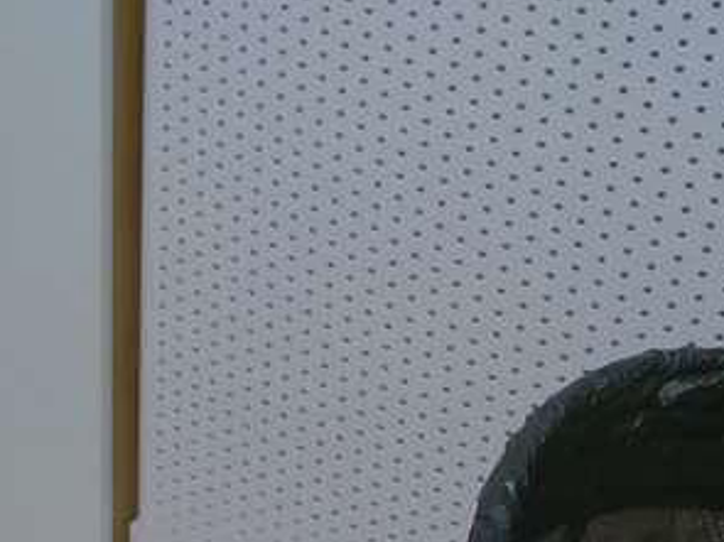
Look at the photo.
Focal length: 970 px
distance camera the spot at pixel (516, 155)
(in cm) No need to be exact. 67
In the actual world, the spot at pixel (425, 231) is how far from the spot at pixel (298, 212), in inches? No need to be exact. 4
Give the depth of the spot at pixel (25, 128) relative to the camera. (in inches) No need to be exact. 33
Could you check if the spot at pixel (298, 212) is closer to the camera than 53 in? yes
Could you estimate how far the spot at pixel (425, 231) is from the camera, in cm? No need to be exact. 71
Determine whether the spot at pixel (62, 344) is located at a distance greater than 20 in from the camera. yes
